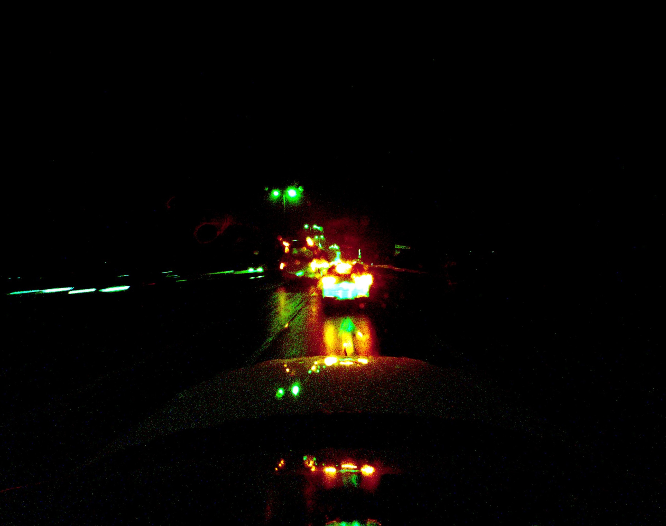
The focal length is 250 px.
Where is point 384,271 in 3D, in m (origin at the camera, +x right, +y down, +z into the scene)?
(6.55, 1.33, 35.02)

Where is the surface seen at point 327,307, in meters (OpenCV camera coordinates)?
(-0.34, 1.51, 8.38)

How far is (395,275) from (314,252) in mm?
10203

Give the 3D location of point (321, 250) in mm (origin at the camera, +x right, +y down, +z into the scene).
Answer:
(-1673, -1154, 25566)

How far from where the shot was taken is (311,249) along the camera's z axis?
1819 centimetres

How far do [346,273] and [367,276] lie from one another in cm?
87

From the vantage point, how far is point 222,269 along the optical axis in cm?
3527

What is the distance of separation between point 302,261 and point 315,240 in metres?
1.78

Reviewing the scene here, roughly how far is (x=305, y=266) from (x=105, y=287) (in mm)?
10669

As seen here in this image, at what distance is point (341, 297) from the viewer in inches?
330

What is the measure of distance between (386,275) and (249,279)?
1550 cm

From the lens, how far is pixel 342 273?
8441mm

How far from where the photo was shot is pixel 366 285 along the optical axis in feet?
27.7

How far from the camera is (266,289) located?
1445 centimetres

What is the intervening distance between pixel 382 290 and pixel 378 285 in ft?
8.61

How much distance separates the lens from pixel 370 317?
22.5ft

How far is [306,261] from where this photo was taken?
18.1 meters

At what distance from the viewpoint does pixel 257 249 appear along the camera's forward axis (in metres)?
78.8
